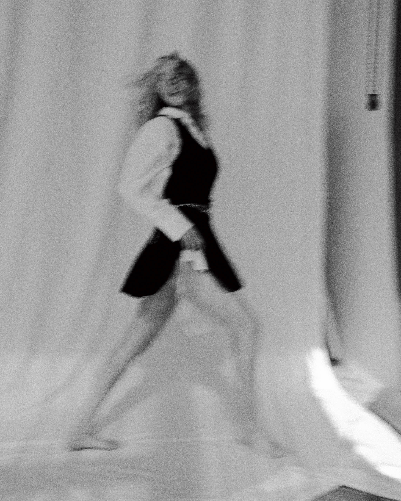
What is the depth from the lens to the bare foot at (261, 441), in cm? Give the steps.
Edges: (242, 423), (281, 457)
Physical size parallel to the image plane ≈ 21.7 cm
Size in the image = √((281 - 242)² + (457 - 423)²) = 52 px
Focal length ≈ 440 px
Depth = focal length · physical size / size in the image = 440 · 21.7 / 52 = 183.6 cm
